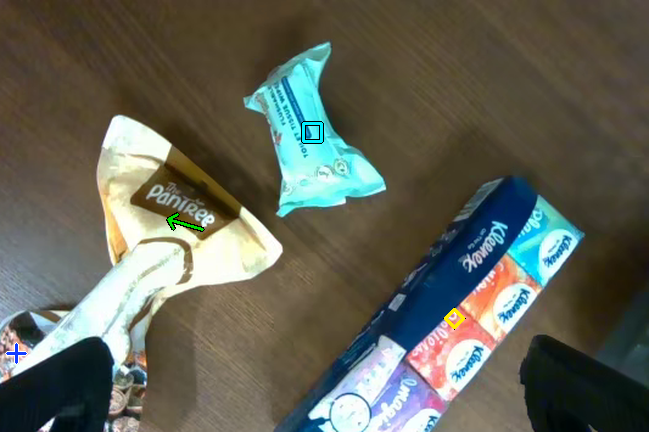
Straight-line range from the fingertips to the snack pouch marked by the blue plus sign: twenty-nine centimetres.
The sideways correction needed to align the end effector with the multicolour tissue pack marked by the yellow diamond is nine centimetres right.
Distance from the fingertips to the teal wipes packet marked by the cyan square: twenty-one centimetres.
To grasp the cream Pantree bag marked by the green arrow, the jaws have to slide left.
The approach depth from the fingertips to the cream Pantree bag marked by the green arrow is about seventeen centimetres.
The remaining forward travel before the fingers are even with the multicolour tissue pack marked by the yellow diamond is fifteen centimetres.
